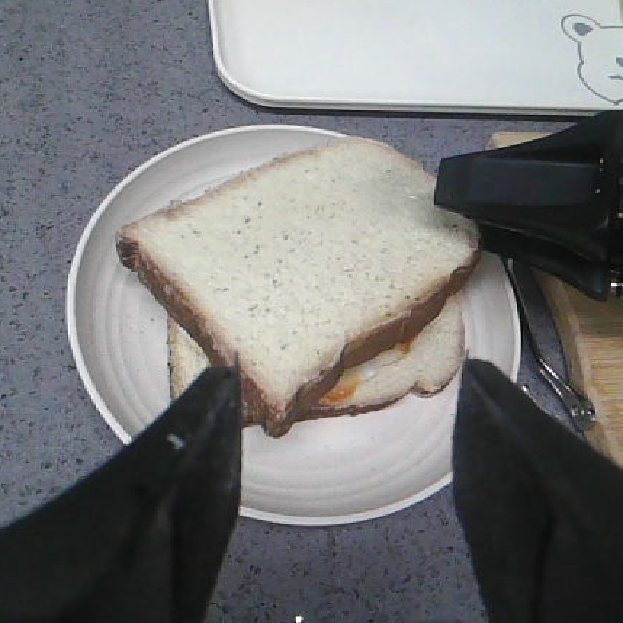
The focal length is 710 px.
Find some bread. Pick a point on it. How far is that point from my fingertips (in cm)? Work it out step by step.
Where the fingertips would meet: pixel (342, 448), depth ≈ 11.6 cm
Bread: pixel (317, 260), depth ≈ 30.8 cm
Forward = object depth - fingertip depth = 30.8 - 11.6 = 19.2 cm
Right of the fingertips ≈ -1.2 cm
Down from the fingertips ≈ -2.6 cm
Distance = √(forward² + right² + down²) = √(19.2² + (-1.2)² + (-2.6)²) = 19.4 cm
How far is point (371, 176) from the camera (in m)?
0.35
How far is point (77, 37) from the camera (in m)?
0.41
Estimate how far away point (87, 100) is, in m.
0.39
